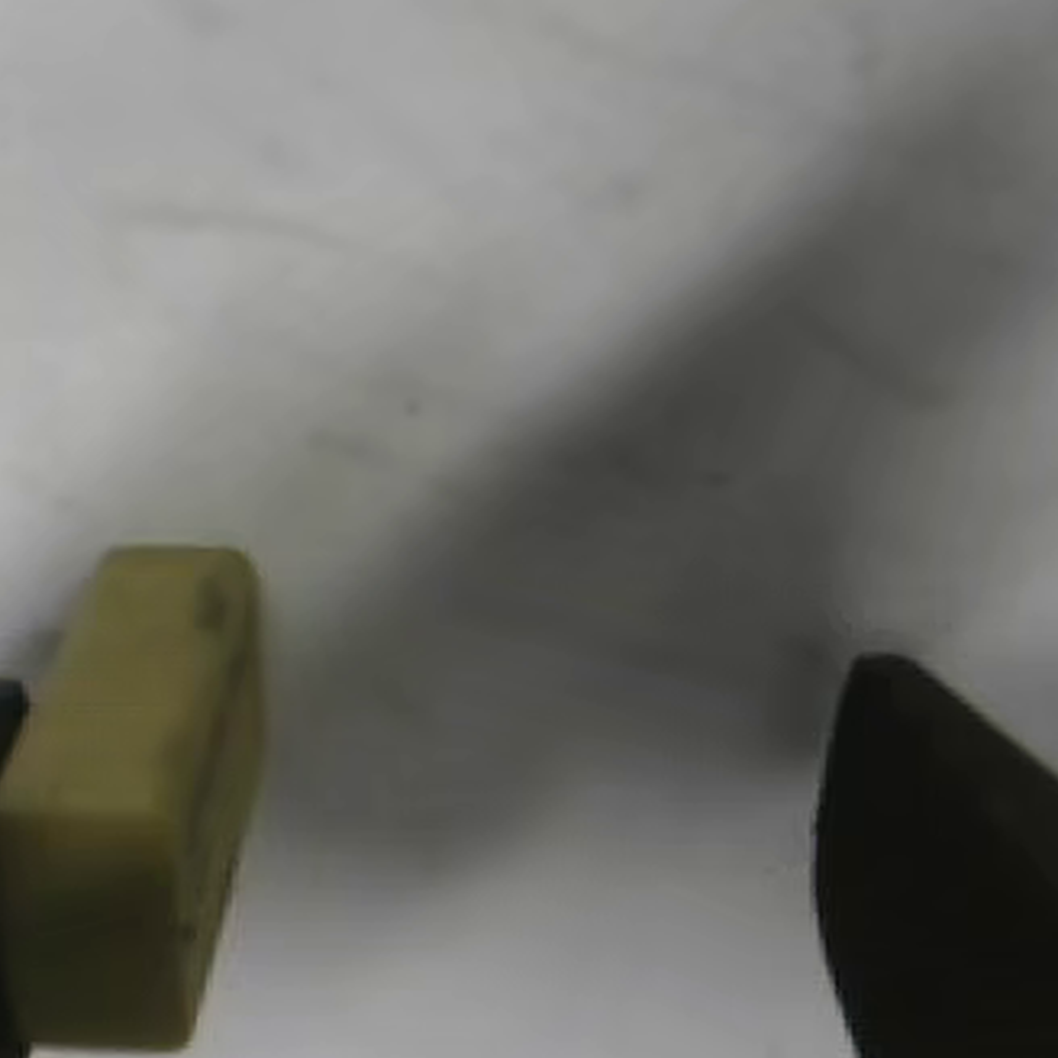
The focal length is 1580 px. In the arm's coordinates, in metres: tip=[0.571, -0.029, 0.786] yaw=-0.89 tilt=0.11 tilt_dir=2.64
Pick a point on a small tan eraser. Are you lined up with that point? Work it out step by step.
Small tan eraser: at (133, 791)
Going straight down, the gripper lands at: (454, 711)
Gap right in the picture ≈ -0.018 m
Gap up in the picture ≈ 0.014 m (measured in the arm's xy plane; from this camera angle, the point appears below the landing spot)
Picture right, in the arm's axes = (cos(yaw), sin(yaw)) = (cos(-0.89), sin(-0.89)) = (0.629, -0.777)
Picture up, in the arm's axes = (-sin(yaw), cos(yaw)) = (0.777, 0.629)
Move = gap right * picture right + gap up * picture up = -0.018 * (0.629, -0.777) + 0.014 * (0.777, 0.629) = (0.000, 0.023) m
New position = tip + move = (0.571, -0.029) + (0.000, 0.023) = (0.571, -0.006) m
Distance to move = sqrt(0.000^2 + 0.023^2) = 0.023 m
Lined up (within 0.02 m)? 0.023 >= 0.02, so no
